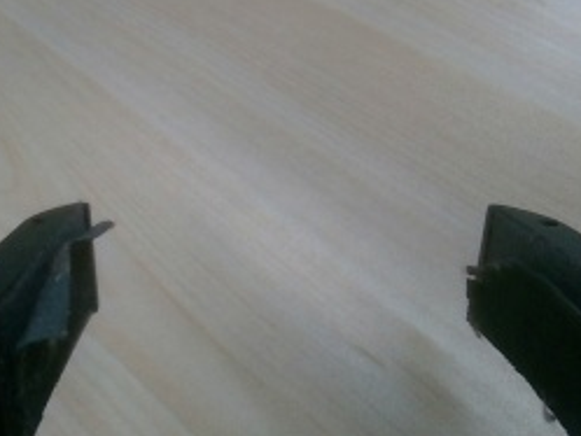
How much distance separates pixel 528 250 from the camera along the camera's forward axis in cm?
8.6

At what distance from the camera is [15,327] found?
6.4cm

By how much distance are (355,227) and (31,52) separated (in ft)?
0.470

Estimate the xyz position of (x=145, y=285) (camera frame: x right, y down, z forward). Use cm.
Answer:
(-4.2, 1.9, 14.4)

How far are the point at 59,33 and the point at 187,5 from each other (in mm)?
53

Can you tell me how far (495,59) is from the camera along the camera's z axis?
0.578 feet

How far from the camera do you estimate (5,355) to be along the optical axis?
0.062 metres

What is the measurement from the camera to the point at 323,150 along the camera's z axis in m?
0.162

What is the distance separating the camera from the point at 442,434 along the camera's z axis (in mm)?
126

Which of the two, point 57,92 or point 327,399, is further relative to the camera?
point 57,92

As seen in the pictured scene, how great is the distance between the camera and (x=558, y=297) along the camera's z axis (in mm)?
79

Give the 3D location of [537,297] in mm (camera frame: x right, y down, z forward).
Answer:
(38, 12, 83)

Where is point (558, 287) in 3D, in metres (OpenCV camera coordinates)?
(0.040, 0.010, 0.080)

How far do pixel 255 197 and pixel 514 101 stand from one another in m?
0.088

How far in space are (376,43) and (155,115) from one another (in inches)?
3.25

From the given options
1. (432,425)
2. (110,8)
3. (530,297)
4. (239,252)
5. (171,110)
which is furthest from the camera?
(110,8)

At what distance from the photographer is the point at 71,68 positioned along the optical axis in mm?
182

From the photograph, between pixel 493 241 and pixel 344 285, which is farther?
pixel 344 285

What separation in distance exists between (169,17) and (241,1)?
29 millimetres

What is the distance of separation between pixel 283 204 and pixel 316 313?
0.035m

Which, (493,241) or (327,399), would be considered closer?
(493,241)

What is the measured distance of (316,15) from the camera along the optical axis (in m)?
0.189

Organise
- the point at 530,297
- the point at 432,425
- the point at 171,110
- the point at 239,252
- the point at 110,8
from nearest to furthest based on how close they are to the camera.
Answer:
the point at 530,297 < the point at 432,425 < the point at 239,252 < the point at 171,110 < the point at 110,8
